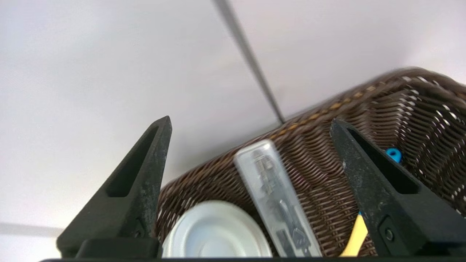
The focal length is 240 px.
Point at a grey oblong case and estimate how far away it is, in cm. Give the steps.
Location: (277, 199)
Endpoints: (258, 213), (296, 195)
Size in the image = √((296 - 258)² + (213 - 195)²) = 42 px
Real size ≈ 3.8 cm
Distance = focal length × real size / size in the image = 240 × 3.8 / 42 = 21.7 cm
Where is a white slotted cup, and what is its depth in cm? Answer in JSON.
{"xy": [214, 233], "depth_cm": 23.9}
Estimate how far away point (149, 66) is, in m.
0.152
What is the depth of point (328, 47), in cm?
16.6
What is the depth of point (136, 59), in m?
0.146
